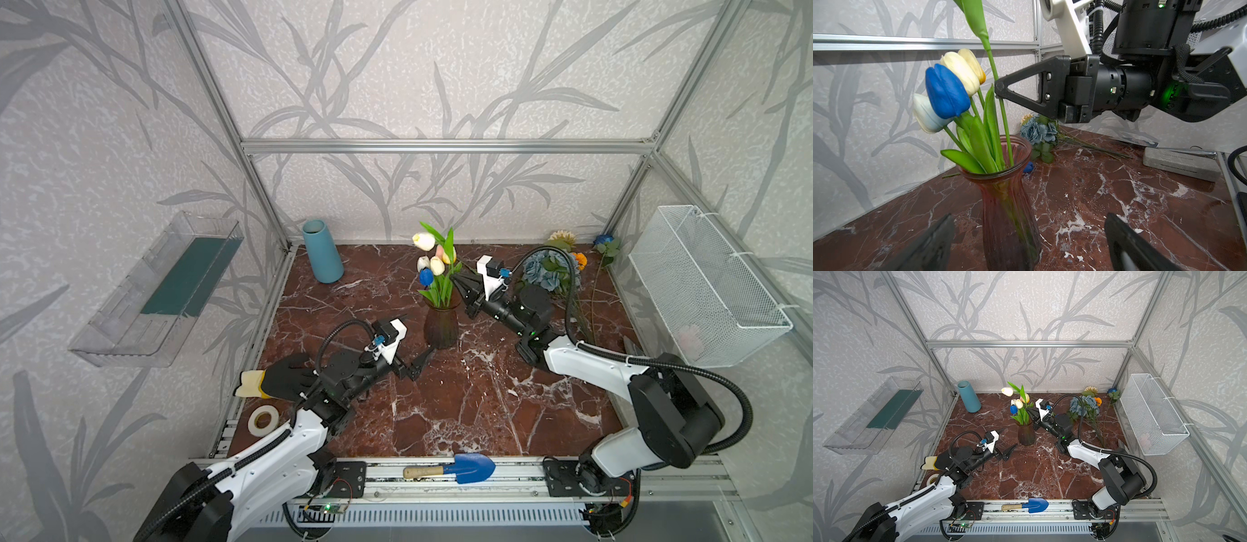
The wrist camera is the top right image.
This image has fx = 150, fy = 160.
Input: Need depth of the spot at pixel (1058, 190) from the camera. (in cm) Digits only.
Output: 42.9
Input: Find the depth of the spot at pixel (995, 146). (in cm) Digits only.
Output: 21.4
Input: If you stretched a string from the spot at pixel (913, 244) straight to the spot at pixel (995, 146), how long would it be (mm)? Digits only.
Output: 148
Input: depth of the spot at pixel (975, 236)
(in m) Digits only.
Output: 0.331
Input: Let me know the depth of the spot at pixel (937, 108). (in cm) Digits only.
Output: 12.3
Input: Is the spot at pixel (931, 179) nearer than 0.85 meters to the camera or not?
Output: yep
